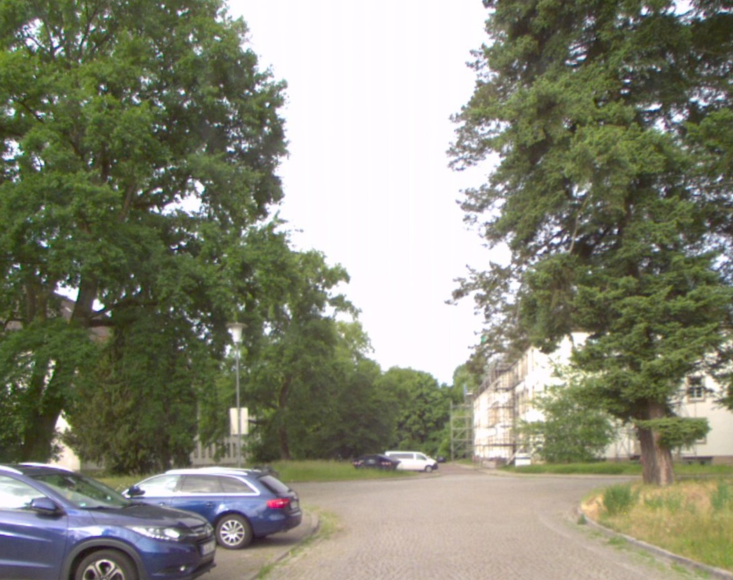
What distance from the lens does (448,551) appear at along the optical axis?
10.3 metres

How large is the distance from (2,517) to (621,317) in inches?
623

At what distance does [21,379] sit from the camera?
24.0m

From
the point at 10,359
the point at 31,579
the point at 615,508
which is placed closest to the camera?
the point at 31,579

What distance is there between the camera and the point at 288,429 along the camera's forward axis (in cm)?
6286

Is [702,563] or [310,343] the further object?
[310,343]

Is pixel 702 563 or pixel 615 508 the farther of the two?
pixel 615 508

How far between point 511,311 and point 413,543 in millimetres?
12636

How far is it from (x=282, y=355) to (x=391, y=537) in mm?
48591

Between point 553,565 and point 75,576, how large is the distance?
21.2ft

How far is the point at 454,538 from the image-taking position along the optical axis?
11928 millimetres

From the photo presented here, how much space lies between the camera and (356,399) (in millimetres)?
75521

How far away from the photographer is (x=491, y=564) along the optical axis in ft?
28.9

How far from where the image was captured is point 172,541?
6659 mm

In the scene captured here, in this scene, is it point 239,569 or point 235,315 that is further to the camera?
point 235,315

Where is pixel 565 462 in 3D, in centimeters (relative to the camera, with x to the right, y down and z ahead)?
(1678, 1412, 5032)

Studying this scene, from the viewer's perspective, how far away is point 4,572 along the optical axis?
6.34 meters

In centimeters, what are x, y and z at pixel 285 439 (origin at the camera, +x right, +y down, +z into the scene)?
(-811, 1483, 6225)

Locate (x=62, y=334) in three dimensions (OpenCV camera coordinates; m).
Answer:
(-11.60, 1.84, 25.23)

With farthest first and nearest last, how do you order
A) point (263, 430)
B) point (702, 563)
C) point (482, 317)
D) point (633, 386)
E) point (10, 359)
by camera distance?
point (263, 430), point (10, 359), point (482, 317), point (633, 386), point (702, 563)

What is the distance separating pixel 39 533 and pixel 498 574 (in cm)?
571

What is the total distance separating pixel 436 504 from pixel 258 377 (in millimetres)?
41972

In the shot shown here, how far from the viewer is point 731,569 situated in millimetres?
7247
